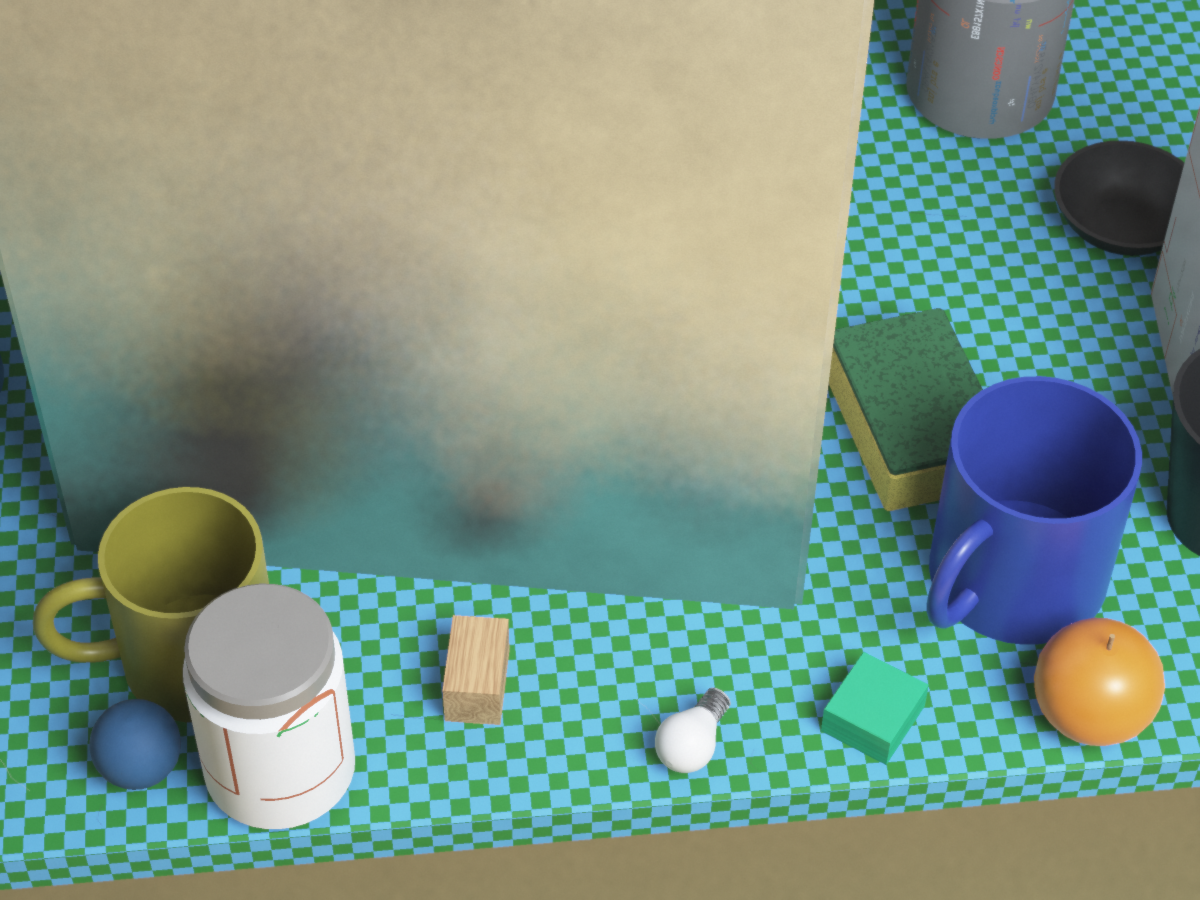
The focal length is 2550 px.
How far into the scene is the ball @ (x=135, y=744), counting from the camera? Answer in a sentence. Measured from the camera, the ball @ (x=135, y=744) is 1.19 m away.
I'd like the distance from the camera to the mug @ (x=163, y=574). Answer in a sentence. The mug @ (x=163, y=574) sits 1.26 m from the camera.
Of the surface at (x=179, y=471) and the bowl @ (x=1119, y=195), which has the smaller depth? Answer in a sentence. From the camera's viewpoint, the closer of the surface at (x=179, y=471) and the bowl @ (x=1119, y=195) is the surface at (x=179, y=471).
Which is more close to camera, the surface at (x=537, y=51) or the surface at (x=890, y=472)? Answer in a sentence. In the depth comparison of the surface at (x=537, y=51) and the surface at (x=890, y=472), the closer one is the surface at (x=537, y=51).
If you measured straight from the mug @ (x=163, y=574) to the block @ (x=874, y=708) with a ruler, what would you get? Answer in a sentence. In the real scene, the mug @ (x=163, y=574) and the block @ (x=874, y=708) are separated by 0.36 m, point to point.
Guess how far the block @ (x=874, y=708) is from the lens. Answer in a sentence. The block @ (x=874, y=708) sits 1.23 m from the camera.
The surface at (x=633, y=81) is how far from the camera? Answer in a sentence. From the viewpoint of this photo, the surface at (x=633, y=81) is 1.02 m away.
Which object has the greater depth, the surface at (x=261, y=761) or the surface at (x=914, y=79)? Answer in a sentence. Between the surface at (x=261, y=761) and the surface at (x=914, y=79), the one lying at greater depth is the surface at (x=914, y=79).
